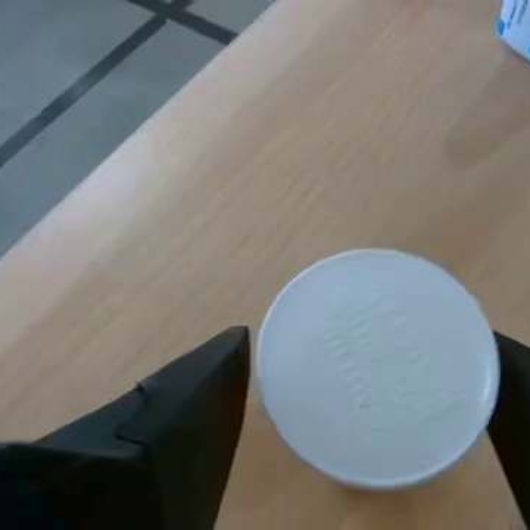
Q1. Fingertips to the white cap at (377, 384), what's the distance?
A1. 24 mm

